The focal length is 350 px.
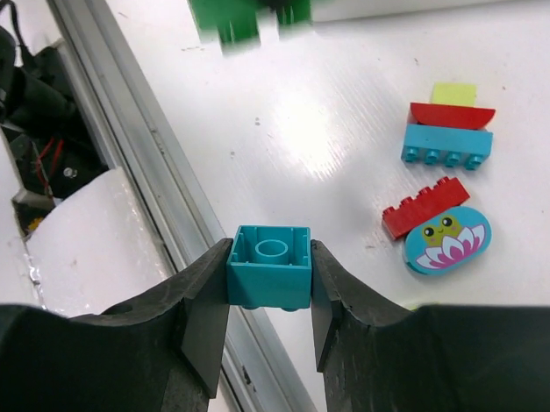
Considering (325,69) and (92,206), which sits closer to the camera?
(325,69)

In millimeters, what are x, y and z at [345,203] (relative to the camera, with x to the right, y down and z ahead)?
(63, -2, 306)

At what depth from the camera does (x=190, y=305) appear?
0.262ft

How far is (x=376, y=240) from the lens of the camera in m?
0.29

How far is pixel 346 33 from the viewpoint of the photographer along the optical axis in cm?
33.8

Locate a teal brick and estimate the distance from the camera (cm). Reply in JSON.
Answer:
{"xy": [268, 267], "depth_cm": 12.4}

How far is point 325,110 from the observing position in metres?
0.33

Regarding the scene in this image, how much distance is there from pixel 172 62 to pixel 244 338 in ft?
1.01

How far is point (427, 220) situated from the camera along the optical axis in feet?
0.84

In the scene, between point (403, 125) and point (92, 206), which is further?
point (92, 206)

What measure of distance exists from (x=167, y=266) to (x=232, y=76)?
0.21 meters

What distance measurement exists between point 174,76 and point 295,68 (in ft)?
0.46

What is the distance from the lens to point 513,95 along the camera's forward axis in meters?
0.28

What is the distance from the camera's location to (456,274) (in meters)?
0.27

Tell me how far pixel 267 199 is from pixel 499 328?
0.30 m

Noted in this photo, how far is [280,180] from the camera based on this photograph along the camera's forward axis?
328 mm

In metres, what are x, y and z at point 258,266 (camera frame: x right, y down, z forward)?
(-0.006, 0.022, 0.125)

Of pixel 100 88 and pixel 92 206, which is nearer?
pixel 92 206
